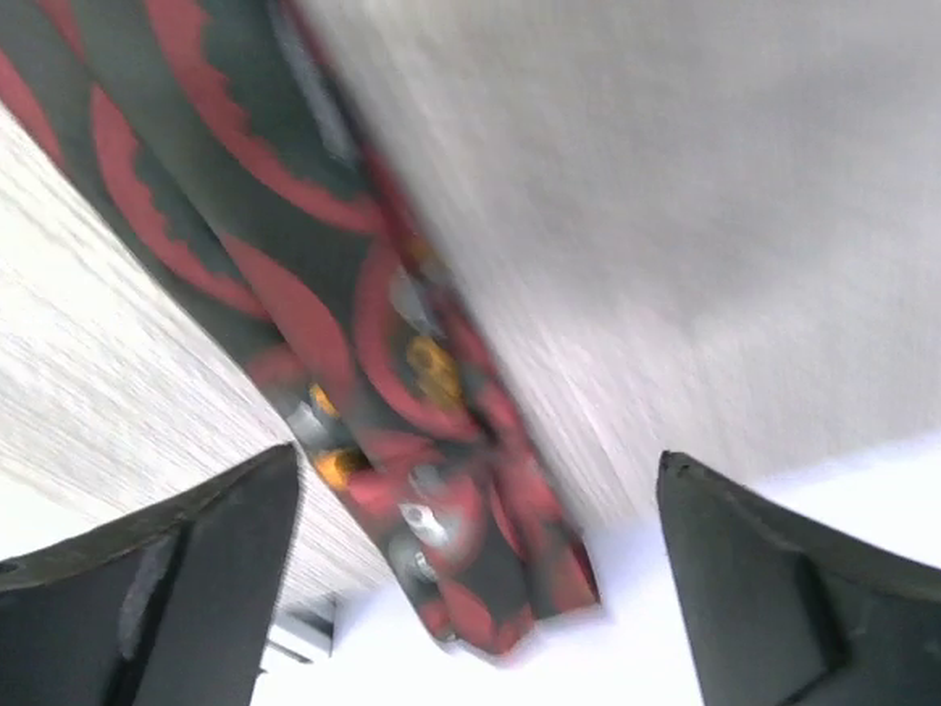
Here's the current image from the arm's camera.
Euclidean distance to the fabric at pixel [213, 141] from fingertips ... 88 millimeters
